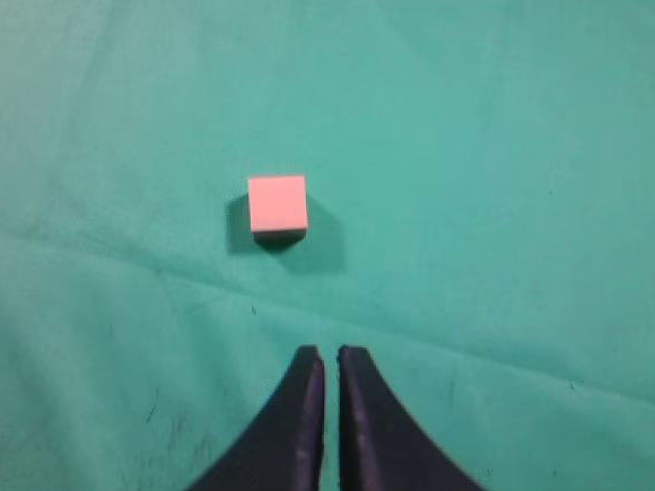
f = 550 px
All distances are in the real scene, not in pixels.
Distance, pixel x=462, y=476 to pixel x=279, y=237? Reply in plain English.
Estimated: 25.8 cm.

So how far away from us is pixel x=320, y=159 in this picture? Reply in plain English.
34.0 cm, roughly.

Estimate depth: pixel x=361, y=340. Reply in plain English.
Pixel x=361, y=340 sits about 32.5 cm away.

